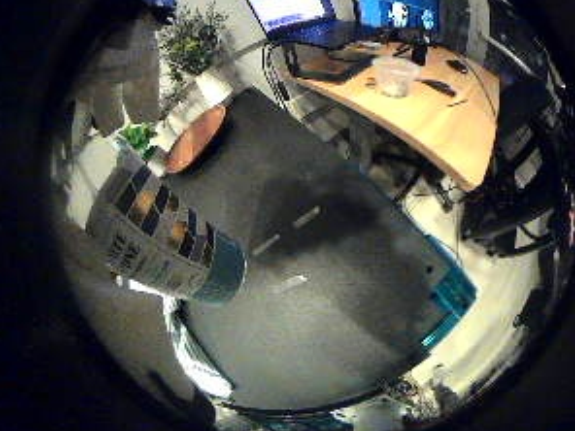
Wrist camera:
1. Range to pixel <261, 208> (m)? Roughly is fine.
0.24m, roughly.
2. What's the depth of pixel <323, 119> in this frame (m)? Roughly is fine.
About 0.82m.
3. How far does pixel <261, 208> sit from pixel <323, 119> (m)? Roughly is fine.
Approximately 0.90m.
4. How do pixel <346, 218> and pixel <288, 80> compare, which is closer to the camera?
It looks like pixel <346, 218> is nearer.
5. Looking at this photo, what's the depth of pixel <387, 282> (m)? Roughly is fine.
Its depth is about 0.14m.
